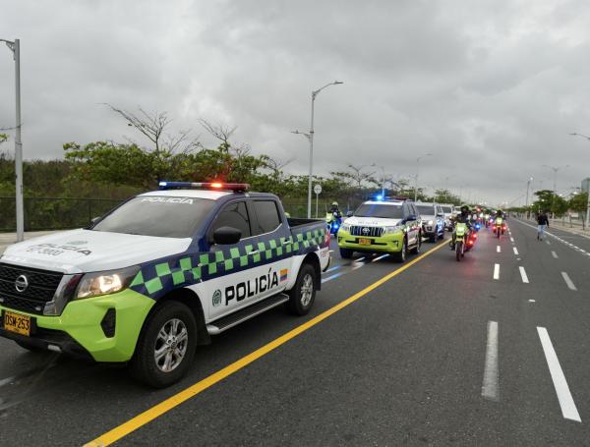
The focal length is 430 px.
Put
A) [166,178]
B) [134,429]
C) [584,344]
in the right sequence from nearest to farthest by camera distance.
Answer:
[134,429]
[584,344]
[166,178]

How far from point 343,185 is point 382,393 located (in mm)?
60206

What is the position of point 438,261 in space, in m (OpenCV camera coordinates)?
(4.48, 1.20, 13.34)

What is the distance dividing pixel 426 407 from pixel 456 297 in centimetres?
489

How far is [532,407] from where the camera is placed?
3832mm

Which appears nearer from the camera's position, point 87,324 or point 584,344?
point 87,324

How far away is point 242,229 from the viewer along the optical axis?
5184mm

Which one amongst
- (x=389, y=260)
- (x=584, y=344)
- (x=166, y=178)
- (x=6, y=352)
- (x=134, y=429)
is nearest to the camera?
(x=134, y=429)

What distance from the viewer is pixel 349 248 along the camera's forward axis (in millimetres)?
12898

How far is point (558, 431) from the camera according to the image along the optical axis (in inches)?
135

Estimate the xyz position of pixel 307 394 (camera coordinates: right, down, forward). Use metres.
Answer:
(0.11, 1.59, 3.97)

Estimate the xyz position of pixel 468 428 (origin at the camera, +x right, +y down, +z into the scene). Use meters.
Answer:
(1.40, 1.66, 3.44)

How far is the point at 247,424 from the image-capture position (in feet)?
11.2

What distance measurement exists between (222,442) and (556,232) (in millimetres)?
42616

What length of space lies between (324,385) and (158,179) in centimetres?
2106

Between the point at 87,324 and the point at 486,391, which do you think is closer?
the point at 87,324

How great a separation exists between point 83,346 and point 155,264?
2.83 ft

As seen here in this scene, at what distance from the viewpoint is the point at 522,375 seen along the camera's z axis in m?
4.52

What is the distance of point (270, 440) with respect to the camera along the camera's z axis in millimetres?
3201

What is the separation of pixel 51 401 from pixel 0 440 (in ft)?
1.98

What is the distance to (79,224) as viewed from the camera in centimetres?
2114

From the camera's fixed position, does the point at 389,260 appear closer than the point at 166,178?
Yes

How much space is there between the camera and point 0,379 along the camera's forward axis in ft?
13.4
